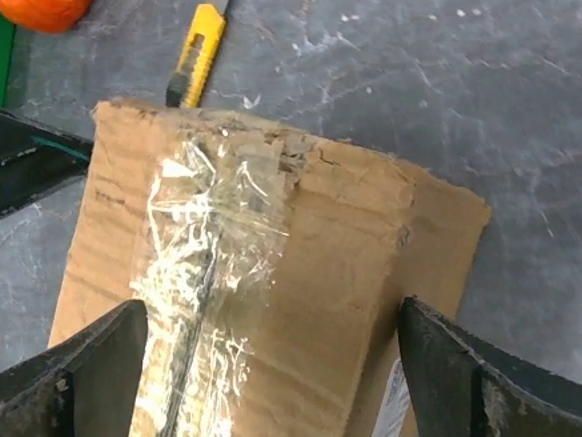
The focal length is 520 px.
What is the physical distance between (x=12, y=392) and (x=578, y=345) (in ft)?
0.739

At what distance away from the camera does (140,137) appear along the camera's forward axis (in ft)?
0.555

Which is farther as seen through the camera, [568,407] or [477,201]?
[477,201]

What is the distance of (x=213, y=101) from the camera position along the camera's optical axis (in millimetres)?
325

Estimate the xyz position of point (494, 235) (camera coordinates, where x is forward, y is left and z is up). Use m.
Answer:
(0.244, -0.095, -0.008)

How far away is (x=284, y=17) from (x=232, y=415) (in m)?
0.230

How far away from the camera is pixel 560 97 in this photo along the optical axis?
23.4 cm

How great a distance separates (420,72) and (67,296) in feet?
0.635

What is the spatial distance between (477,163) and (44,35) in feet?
1.113

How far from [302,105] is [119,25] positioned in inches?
6.34

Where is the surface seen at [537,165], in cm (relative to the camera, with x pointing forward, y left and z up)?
(23.7, -11.1, 2.3)

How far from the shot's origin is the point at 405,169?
132 mm

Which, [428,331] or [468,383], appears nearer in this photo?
[468,383]

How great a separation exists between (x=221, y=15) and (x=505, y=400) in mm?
291

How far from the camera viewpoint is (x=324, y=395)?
0.137 m

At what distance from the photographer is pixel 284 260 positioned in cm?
14.4

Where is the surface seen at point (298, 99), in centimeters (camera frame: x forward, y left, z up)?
(29.6, -0.4, 6.6)

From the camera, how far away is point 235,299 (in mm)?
152

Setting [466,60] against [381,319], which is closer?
[381,319]

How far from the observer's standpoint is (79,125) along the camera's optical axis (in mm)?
382

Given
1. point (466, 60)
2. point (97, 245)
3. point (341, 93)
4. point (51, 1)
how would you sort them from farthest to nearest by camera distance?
point (51, 1)
point (341, 93)
point (466, 60)
point (97, 245)

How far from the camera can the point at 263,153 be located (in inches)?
5.83

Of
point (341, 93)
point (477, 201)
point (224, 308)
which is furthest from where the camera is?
point (341, 93)
